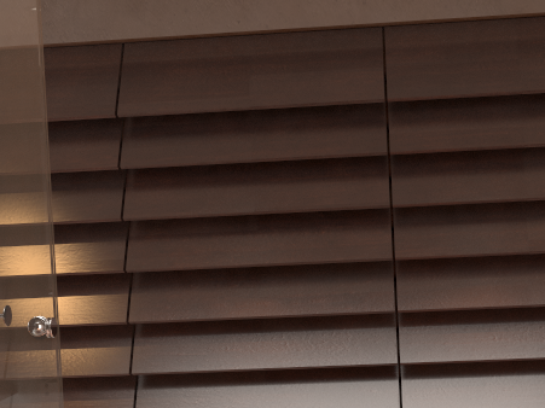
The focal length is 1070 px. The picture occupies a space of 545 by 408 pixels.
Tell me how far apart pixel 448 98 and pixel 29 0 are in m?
1.86

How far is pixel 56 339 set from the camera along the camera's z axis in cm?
239

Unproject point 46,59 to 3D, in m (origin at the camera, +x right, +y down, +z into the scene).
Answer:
(-0.85, -0.54, 4.11)

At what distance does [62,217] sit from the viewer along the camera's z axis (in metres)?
3.97

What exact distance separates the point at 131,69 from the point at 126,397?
1.22 metres

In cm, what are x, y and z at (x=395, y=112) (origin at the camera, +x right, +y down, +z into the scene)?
(45, -33, 390)

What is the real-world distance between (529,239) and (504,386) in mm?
540

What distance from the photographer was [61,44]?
13.4 feet

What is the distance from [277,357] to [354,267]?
435 mm

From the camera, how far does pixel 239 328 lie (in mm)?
3965

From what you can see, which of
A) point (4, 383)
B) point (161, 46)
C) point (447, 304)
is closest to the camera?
point (4, 383)

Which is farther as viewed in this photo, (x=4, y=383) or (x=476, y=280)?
(x=476, y=280)

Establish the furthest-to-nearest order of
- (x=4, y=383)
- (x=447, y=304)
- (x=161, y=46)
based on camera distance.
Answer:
1. (x=161, y=46)
2. (x=447, y=304)
3. (x=4, y=383)

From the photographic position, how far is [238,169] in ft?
13.0

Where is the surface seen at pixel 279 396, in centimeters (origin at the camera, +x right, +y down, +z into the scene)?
(3, 71, 391)

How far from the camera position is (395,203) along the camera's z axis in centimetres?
381

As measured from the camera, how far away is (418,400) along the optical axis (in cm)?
383

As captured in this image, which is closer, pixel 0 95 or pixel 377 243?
pixel 0 95

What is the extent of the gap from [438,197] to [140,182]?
1098 mm

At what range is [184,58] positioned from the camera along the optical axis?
4029 millimetres

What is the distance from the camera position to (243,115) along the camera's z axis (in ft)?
13.1

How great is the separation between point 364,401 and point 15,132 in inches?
80.5

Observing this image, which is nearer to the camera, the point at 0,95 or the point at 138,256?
the point at 0,95
